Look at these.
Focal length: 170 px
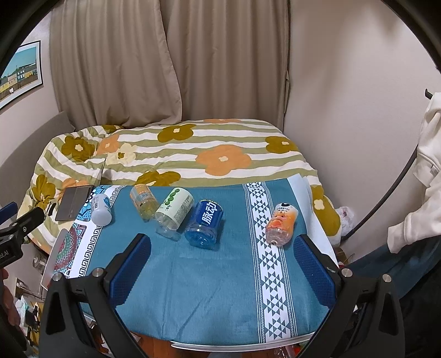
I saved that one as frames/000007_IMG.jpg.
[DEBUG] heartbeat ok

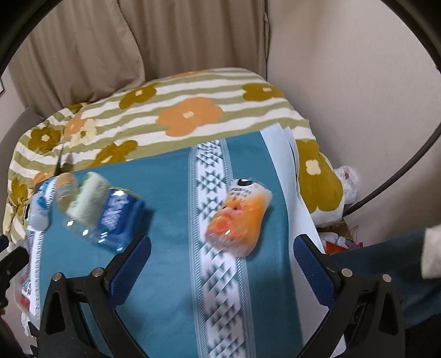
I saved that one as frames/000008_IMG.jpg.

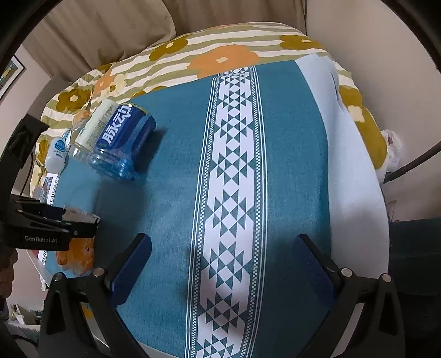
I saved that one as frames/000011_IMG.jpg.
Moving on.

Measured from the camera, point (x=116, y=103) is 8 inches away.
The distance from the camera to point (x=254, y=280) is 5 inches.
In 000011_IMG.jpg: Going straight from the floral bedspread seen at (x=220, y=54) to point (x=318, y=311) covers 32 inches.
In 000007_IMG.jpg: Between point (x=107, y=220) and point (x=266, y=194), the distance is 17 inches.
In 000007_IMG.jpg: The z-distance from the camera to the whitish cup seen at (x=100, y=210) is 14 inches.
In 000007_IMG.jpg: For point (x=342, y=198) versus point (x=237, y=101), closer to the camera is point (x=342, y=198).
